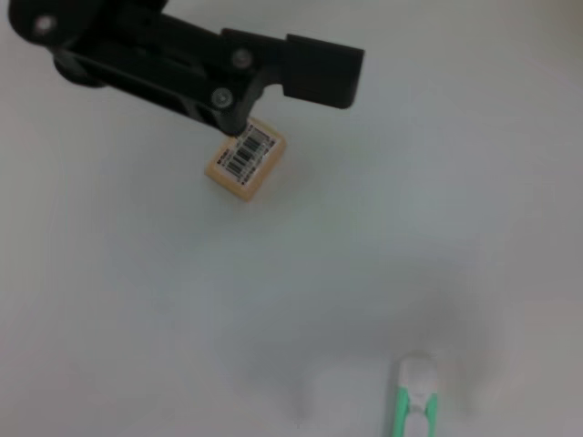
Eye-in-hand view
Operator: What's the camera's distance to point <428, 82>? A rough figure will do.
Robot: around 10 in
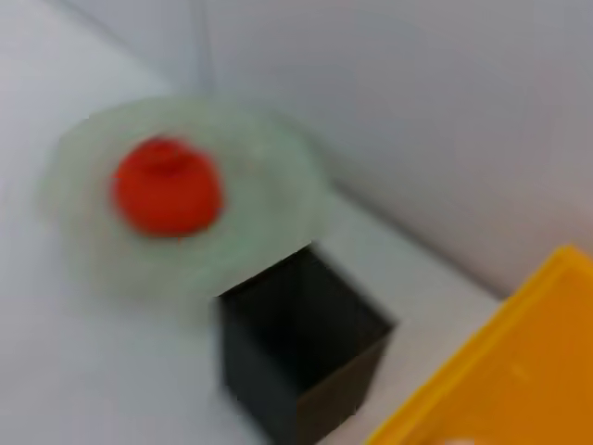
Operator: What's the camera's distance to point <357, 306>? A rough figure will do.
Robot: around 13 in
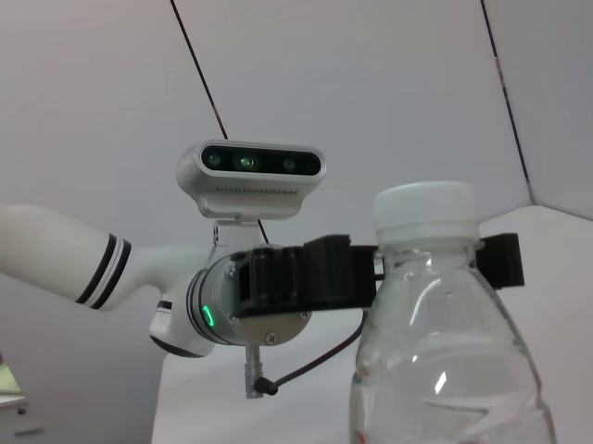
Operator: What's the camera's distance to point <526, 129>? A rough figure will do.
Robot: around 32 in
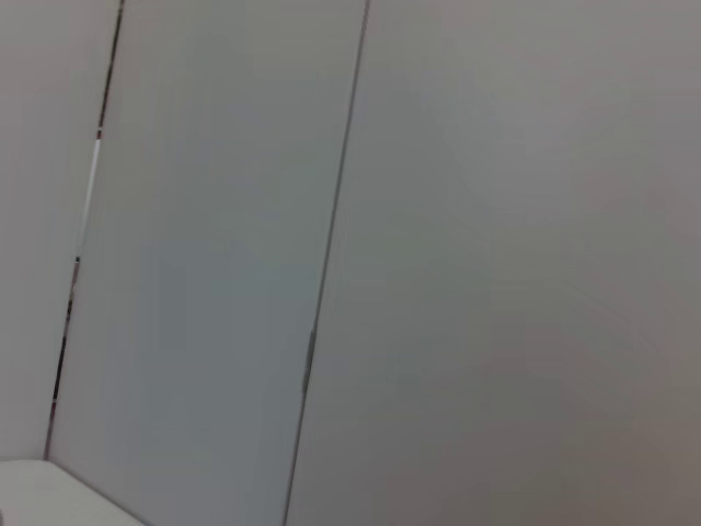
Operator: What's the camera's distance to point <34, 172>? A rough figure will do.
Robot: around 29 in
